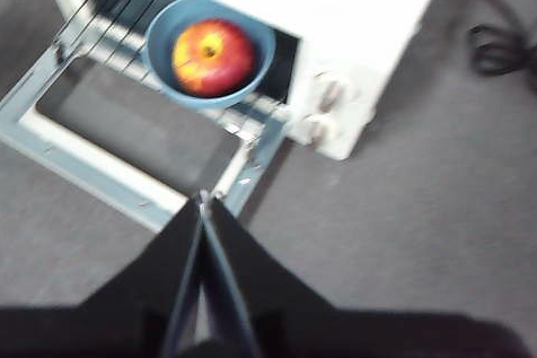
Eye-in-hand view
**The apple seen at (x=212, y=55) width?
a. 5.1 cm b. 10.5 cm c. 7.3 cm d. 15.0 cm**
c

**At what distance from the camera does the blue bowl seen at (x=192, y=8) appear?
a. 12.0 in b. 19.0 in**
b

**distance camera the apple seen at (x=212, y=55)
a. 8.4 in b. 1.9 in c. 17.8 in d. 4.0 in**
c

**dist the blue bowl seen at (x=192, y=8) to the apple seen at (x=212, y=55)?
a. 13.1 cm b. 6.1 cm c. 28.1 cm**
b

